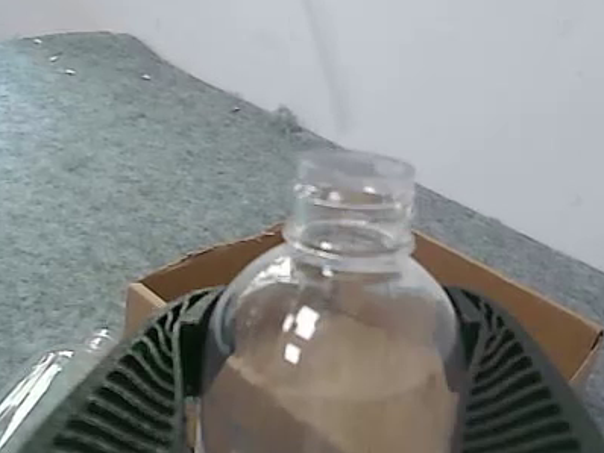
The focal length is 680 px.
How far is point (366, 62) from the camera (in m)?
0.575
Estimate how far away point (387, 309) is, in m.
0.107
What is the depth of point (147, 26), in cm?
73.0
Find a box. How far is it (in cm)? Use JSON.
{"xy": [562, 332], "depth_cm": 34.0}
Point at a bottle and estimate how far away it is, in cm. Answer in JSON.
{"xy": [333, 355], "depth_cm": 10.3}
